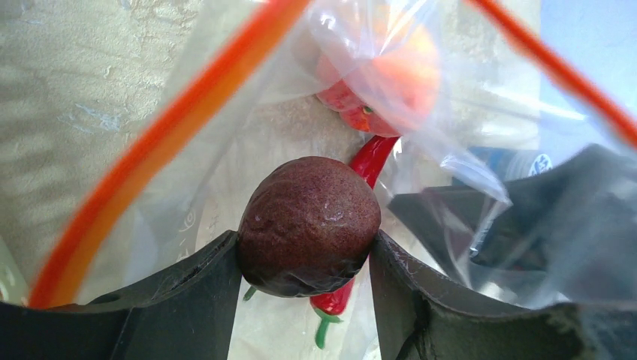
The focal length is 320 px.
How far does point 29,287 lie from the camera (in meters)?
0.15

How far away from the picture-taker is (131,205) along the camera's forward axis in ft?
0.56

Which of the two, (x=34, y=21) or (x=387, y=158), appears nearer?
(x=34, y=21)

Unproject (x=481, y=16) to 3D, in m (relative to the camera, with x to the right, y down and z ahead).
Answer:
(0.163, -0.172, 0.329)

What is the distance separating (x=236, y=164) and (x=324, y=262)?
0.10 metres

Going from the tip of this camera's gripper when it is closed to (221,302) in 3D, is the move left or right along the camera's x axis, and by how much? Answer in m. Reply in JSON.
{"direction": "left", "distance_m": 0.026}

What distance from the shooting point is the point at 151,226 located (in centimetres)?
17.7

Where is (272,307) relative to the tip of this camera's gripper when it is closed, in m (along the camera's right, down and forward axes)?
(-0.029, 0.064, 0.080)

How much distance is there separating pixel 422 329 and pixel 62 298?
175 millimetres

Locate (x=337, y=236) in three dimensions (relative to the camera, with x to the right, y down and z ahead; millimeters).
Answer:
(5, 20, 120)

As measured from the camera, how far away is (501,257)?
0.584 feet

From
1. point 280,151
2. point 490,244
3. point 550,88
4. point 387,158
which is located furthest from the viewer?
point 550,88

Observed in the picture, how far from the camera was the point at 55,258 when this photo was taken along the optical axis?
15.4 cm

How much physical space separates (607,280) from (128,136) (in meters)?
0.25

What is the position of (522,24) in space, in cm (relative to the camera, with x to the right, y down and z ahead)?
(23.8, -19.0, 38.1)

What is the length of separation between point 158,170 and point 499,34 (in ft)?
1.22

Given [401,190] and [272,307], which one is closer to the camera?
[272,307]

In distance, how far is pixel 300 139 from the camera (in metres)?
0.22

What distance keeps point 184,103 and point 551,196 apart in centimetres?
19.8

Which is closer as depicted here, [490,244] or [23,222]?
[23,222]

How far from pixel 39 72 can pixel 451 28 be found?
0.31m

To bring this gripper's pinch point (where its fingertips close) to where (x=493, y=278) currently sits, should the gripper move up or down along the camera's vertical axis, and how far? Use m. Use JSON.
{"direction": "down", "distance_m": 0.030}

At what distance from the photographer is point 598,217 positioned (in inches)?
5.87

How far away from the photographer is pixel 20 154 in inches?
5.59

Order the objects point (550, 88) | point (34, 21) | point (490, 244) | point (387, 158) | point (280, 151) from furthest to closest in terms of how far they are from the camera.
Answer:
point (550, 88) → point (387, 158) → point (280, 151) → point (490, 244) → point (34, 21)

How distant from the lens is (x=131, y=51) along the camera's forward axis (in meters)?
0.16

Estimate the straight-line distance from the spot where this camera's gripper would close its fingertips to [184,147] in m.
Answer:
0.09
